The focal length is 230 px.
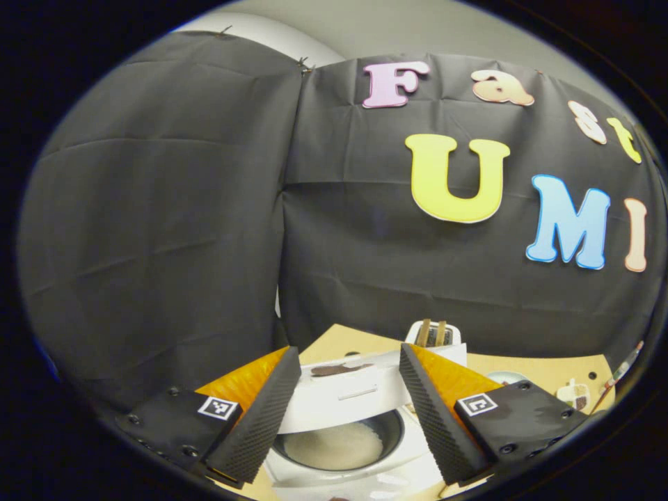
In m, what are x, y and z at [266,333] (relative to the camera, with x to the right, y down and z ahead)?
(-0.334, 0.456, 0.975)

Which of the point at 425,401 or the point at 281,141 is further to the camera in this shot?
the point at 281,141

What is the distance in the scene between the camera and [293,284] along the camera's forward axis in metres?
0.995

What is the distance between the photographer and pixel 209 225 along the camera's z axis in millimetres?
708

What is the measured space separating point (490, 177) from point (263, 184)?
33.73 inches

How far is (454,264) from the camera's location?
2.114 feet

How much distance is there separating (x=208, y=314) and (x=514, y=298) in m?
1.107

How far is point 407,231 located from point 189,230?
0.748m

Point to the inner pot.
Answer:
(332, 445)

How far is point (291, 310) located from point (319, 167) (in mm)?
761

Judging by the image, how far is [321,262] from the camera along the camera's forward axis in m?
0.900

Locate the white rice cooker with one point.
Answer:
(385, 474)

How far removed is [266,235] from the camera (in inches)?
36.39

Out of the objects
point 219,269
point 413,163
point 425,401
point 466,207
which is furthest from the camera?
point 219,269

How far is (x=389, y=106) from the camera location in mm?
691

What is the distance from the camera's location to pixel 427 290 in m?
0.699

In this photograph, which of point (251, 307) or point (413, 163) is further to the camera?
point (251, 307)

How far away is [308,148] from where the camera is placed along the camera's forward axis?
90.6cm

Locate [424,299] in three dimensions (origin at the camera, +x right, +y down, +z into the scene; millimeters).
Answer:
(314, 194, 707)
